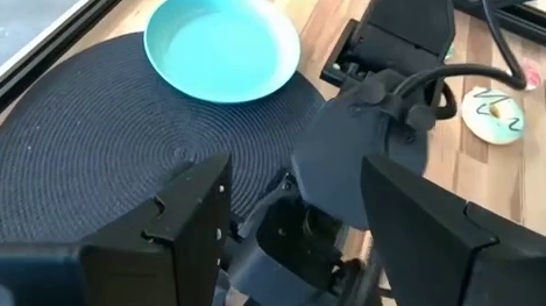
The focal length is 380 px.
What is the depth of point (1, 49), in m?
1.471
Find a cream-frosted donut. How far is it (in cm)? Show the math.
Position in the image: (491, 109)
Edge pixels: (462, 115), (523, 115)
Size in the image = 523 − 462 = 61 px
Actual size ≈ 8.2 cm
Distance from the camera = focal length × actual size ÷ size in the image = 380 × 8.2 ÷ 61 = 51.1 cm
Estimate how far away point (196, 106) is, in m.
0.459
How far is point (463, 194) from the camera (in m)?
0.465
